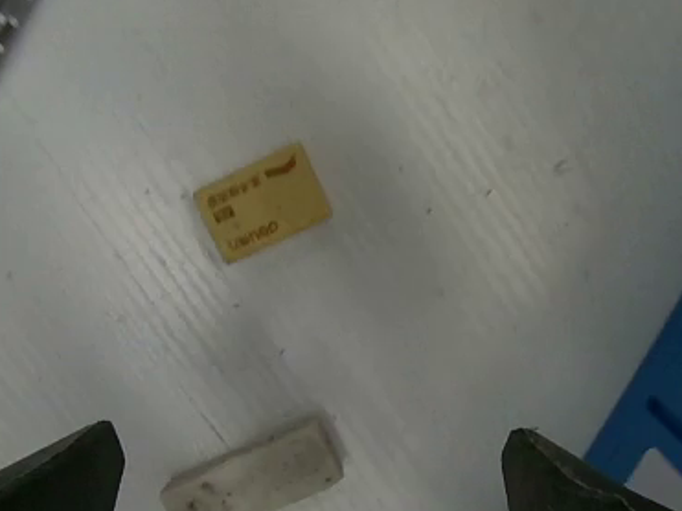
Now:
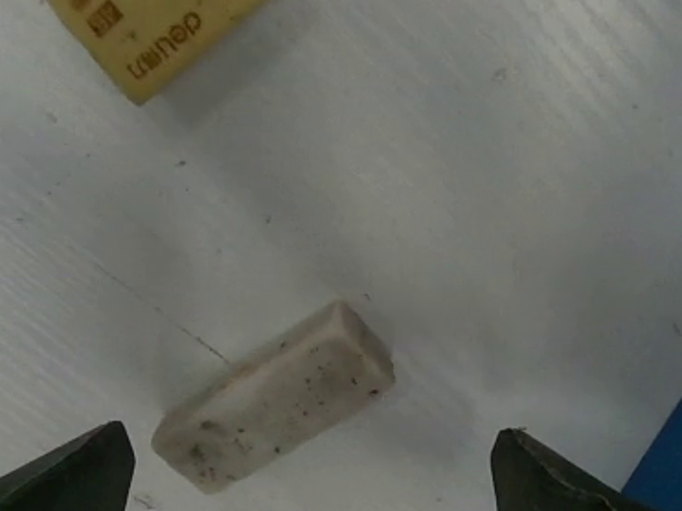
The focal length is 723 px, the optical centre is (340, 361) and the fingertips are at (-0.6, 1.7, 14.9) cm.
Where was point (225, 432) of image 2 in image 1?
[216, 494]
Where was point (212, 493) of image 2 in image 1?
out of view
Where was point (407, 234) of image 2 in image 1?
[368, 378]
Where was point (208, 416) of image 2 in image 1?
[207, 479]
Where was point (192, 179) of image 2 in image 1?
[240, 316]
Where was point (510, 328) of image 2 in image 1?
[423, 454]
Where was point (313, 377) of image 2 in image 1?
[289, 461]
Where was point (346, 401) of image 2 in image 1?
[307, 484]
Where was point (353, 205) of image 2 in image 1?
[338, 353]
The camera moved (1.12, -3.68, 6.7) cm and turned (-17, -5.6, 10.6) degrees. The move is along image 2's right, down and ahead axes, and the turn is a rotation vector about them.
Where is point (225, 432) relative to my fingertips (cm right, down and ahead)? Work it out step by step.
Match in image 1: (216, 494)
Lens distortion: small
With the camera's turn undone = (216, 494) rotated by (17, 5.6, -10.6) degrees = (295, 292)
Shift in y = 292 - 432 = -140 px
Pixels from centre = 292 - 361 = -69 px
Depth = (focal length * move down - pixels from centre * move ahead) / shift = (723 * (-3.68) - (-69) * 6.7) / (-140) = (-2660.64 - (-462.3)) / (-140) = -2198.34 / (-140) = 15.7 cm
Right of the camera = (x - centre x) * depth / focal length = (225 - 340) * 15.7 / 723 = -2.5 cm
Down from the camera = (y - centre y) * depth / focal length = (432 - 361) * 15.7 / 723 = 1.5 cm
Offset = (right, down, depth) - fingertips = (-2.5, 1.5, 15.7) - (-0.6, 1.7, 14.9) = (-1.9, -0.2, 0.8) cm
Is that point where the fingertips would close? maybe
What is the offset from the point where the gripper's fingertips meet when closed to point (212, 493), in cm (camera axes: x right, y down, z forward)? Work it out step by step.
Match in image 1: out of view, so can't triangulate
Depth ≈ 16.9 cm
Right of the camera = (x - centre x) * depth / focal length = (212 - 340) * 16.9 / 723 = -3.0 cm
Down from the camera = (y - centre y) * depth / focal length = (493 - 361) * 16.9 / 723 = 3.1 cm
Offset = (right, down, depth) - fingertips = (-3.0, 3.1, 16.9) - (-0.6, 1.7, 14.9) = (-2.4, 1.4, 2.0) cm
Is that point where the fingertips would close? no
